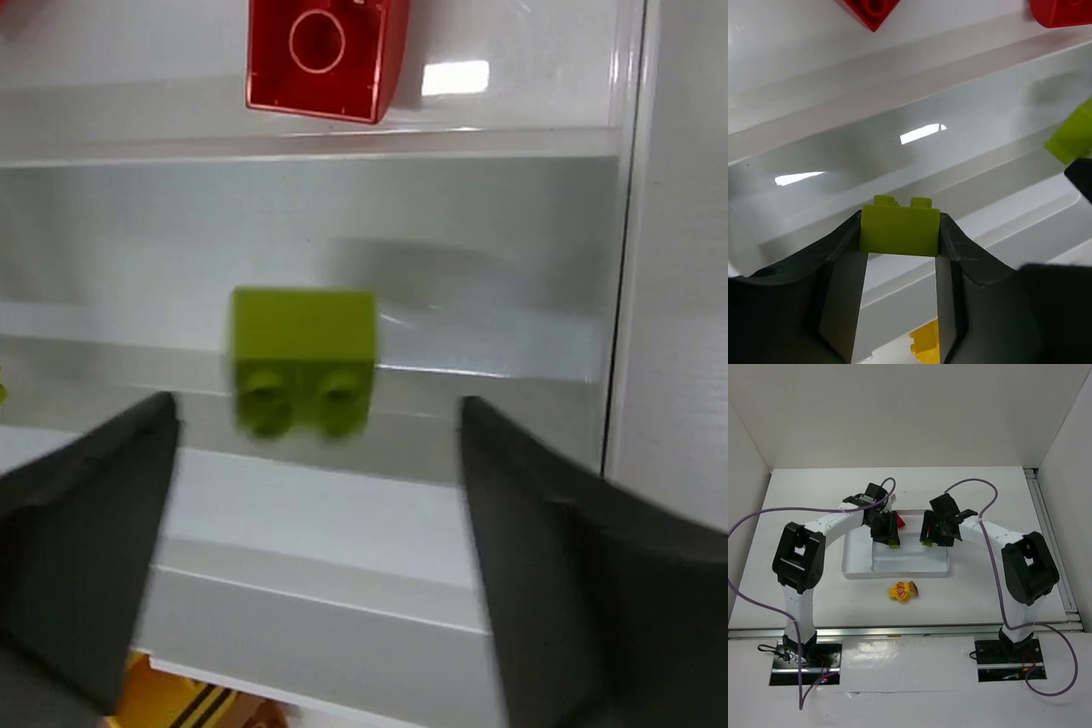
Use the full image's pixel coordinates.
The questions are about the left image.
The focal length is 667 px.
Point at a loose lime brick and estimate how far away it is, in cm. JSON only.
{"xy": [303, 356], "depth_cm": 13.7}
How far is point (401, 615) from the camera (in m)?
0.224
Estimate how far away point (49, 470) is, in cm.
9.9
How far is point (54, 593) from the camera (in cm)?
8.8
